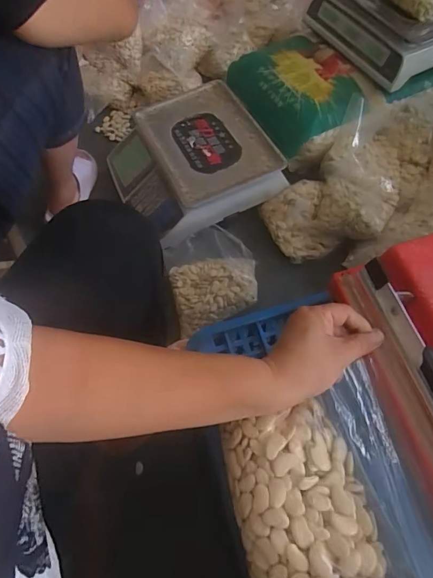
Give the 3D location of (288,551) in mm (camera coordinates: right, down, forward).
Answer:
(57, 206, 325)

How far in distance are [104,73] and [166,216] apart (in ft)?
1.719

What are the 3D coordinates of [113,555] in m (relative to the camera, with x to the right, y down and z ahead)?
(-0.165, 0.425, 0.662)

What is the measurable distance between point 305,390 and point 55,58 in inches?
24.20

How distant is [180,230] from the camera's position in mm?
850

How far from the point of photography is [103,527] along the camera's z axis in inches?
26.73

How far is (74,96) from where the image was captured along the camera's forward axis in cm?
68.5

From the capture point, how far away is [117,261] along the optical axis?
1.394 ft

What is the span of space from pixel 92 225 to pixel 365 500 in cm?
36.4

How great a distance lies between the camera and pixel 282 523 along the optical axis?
333 mm

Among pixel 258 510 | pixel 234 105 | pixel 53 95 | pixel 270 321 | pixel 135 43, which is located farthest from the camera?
pixel 135 43

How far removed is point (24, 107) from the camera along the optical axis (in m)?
0.615

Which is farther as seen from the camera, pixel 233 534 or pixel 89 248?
pixel 233 534

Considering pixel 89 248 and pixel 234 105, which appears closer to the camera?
pixel 89 248

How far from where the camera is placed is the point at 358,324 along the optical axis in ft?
1.282

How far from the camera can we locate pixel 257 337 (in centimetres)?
48.1

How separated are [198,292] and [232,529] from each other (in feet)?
1.336

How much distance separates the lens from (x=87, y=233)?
416 millimetres

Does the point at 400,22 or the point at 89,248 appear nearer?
the point at 89,248

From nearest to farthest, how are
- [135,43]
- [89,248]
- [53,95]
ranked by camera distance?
1. [89,248]
2. [53,95]
3. [135,43]

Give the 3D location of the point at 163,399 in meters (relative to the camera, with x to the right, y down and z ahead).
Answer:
(-0.042, 0.087, 0.324)

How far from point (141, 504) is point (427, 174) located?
86.2cm

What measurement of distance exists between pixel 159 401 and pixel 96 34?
602 millimetres
